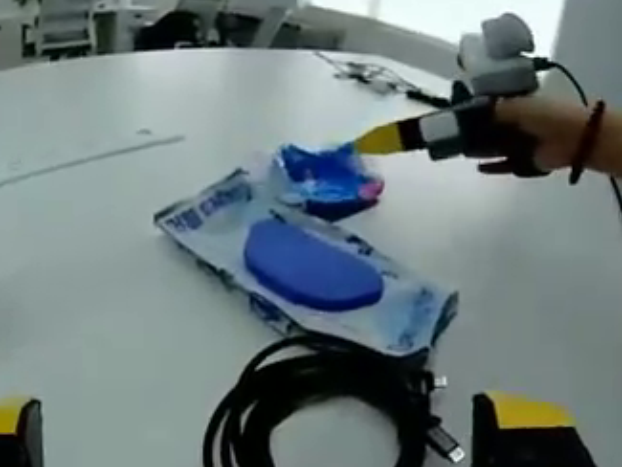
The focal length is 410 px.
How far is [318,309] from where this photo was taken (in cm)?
25.9

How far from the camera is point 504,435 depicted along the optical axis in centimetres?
7.8

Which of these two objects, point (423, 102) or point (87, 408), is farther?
point (423, 102)

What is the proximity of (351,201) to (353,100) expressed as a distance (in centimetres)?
49.4

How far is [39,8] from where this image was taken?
2114mm

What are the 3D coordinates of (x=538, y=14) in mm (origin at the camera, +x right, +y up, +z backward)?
(1279, 1145, -1701)

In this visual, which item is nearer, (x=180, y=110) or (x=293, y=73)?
(x=180, y=110)

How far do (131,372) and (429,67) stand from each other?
2398mm

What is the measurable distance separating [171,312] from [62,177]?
211mm

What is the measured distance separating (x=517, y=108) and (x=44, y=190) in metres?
0.421

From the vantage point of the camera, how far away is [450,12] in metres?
2.024

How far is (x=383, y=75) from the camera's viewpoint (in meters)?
1.112

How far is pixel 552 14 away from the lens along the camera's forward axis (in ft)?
5.415

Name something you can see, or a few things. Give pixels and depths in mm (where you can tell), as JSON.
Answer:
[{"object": "black cable coil", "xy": [316, 433]}, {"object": "larger plastic bag", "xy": [412, 316], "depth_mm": 260}, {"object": "tabletop", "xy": [71, 276], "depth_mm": 235}]

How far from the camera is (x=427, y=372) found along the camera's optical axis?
215 mm

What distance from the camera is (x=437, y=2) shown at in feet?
6.716

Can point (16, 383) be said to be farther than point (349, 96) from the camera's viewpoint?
No

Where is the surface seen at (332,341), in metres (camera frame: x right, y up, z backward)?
(0.013, -0.060, -0.222)
